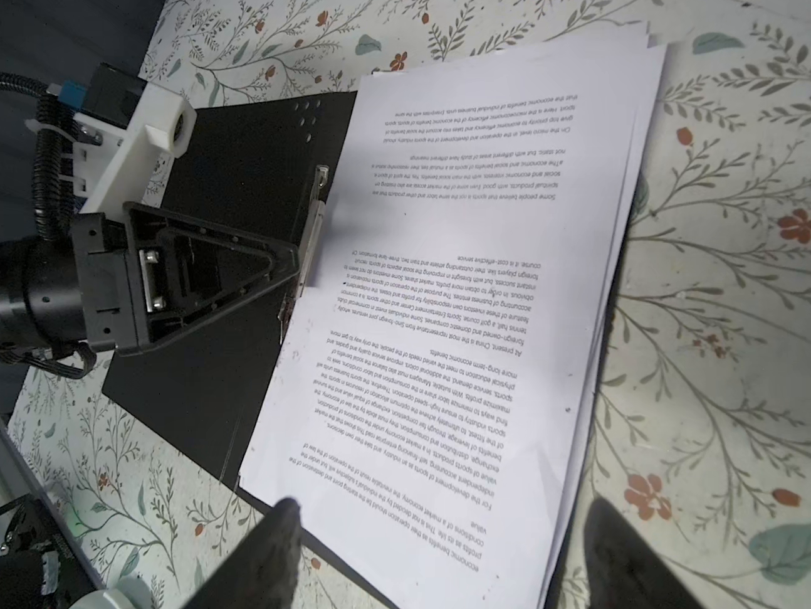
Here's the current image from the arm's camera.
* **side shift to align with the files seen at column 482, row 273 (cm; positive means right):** +2.5
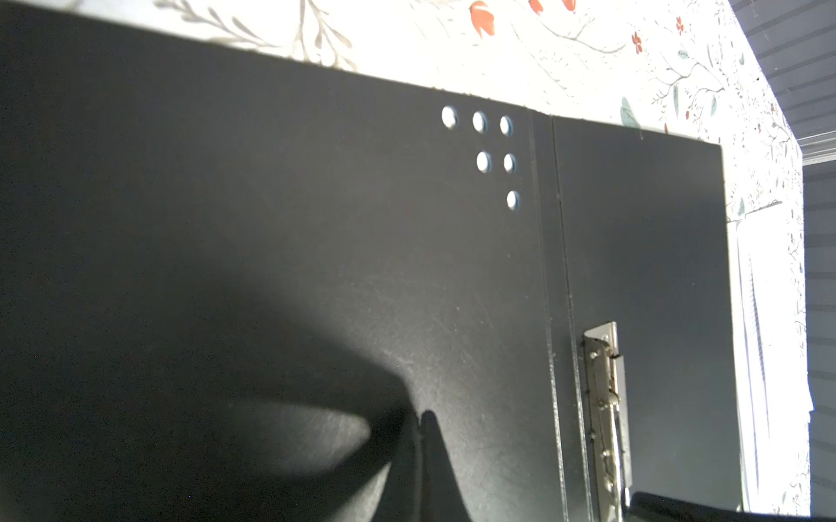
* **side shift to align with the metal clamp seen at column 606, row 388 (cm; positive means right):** +9.5
